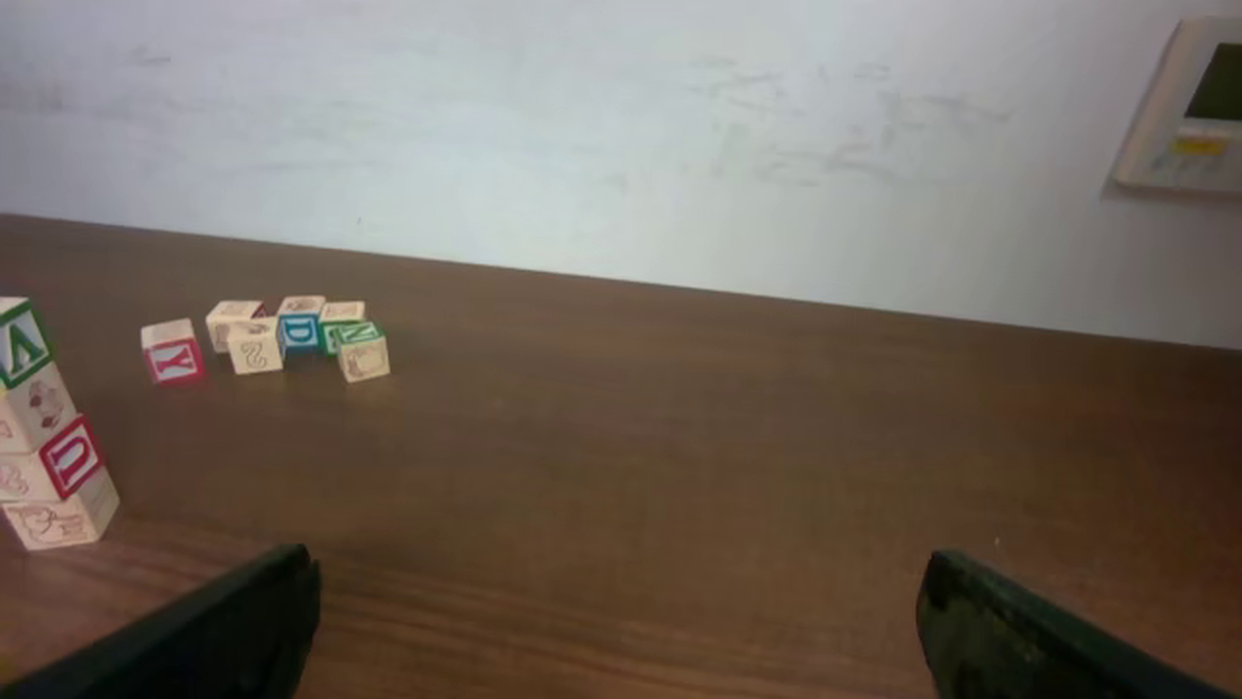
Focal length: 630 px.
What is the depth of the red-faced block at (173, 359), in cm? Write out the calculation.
Real size ≈ 4.1 cm
Edges: (165, 324), (179, 382)
Size in the image = √((179 − 165)² + (382 − 324)²) = 60 px
Distance = focal length × real size / size in the image = 630 × 4.1 / 60 = 43.0 cm
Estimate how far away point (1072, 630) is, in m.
0.068
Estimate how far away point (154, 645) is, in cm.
6.3
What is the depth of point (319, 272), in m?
0.610
